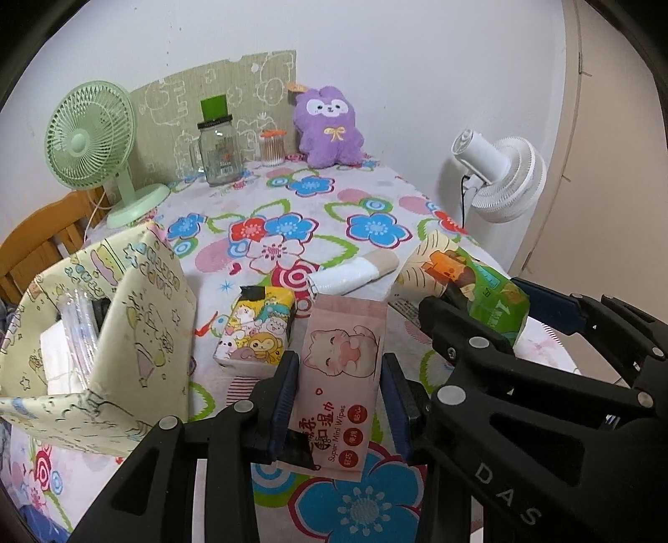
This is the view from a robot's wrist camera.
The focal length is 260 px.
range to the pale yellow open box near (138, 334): 11 centimetres
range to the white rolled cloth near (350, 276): 23 centimetres
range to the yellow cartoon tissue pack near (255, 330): 18 centimetres
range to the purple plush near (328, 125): 44 centimetres
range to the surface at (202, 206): 38 centimetres
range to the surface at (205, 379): 17 centimetres
